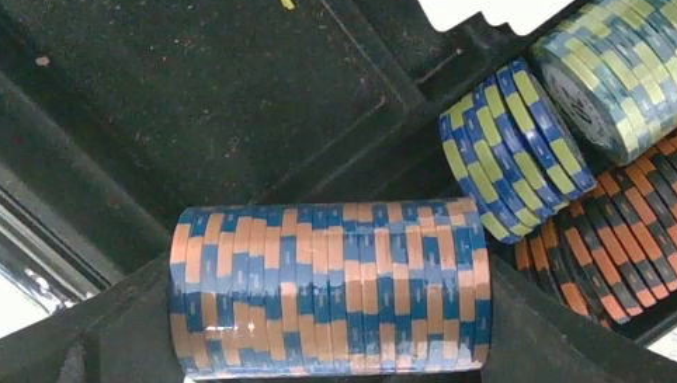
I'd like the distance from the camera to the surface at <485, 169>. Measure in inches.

5.7

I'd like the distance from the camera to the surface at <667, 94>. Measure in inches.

5.5

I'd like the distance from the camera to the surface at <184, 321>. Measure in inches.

5.0

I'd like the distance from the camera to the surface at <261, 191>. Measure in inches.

7.0

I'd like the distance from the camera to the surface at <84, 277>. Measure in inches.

5.8

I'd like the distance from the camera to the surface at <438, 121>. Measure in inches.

6.2

